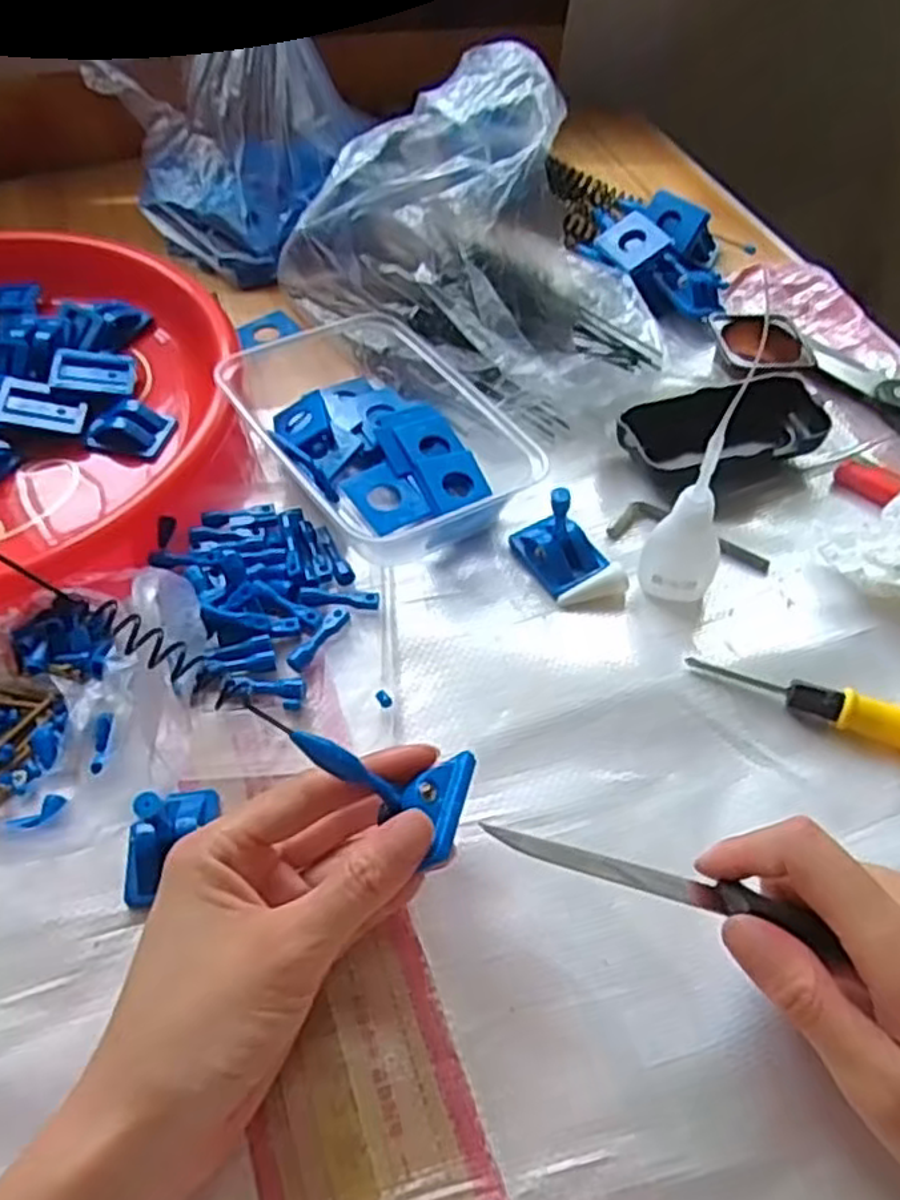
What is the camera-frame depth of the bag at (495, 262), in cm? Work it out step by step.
Edges: (376, 125), (606, 425)
Real size parallel to the image plane ≈ 21.6 cm
Size in pixels = √((606 − 376)² + (425 − 125)²) = 378 px
Focal length ≈ 860 px
Distance from the camera = focal length × real size ÷ size in pixels = 860 × 21.6 ÷ 378 = 49.1 cm
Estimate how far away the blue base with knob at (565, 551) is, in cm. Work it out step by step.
Edges: (552, 490), (604, 570)
Real size parallel to the image plane ≈ 4.6 cm
Size in pixels = √((604 − 552)² + (570 − 490)²) = 95 px
Distance from the camera = focal length × real size ÷ size in pixels = 860 × 4.6 ÷ 95 = 41.6 cm
